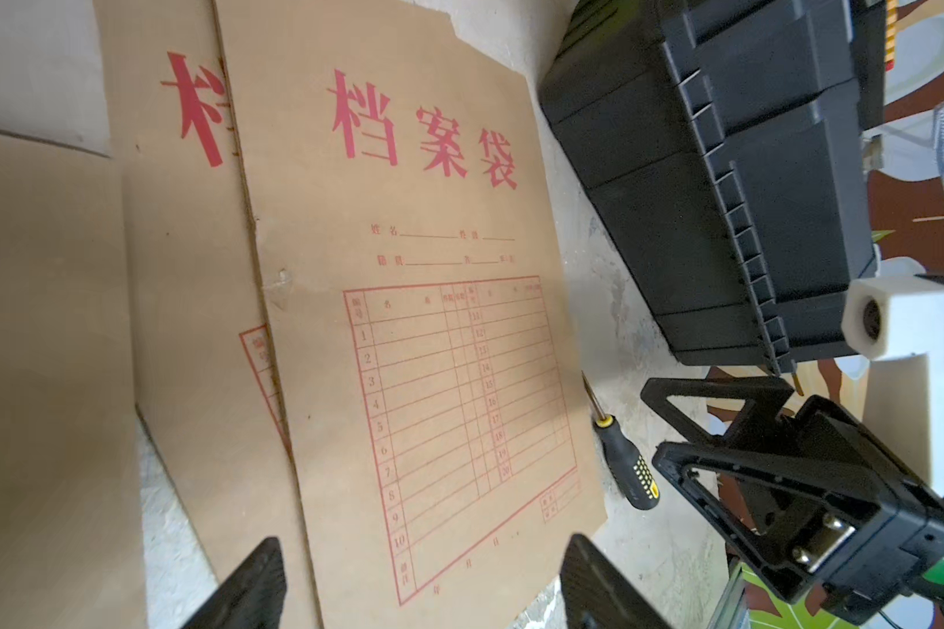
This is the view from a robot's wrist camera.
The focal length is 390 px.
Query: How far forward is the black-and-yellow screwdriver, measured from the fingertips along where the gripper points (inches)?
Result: Looks like 7.4 inches.
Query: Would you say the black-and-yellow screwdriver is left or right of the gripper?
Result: Pretty sure it's right.
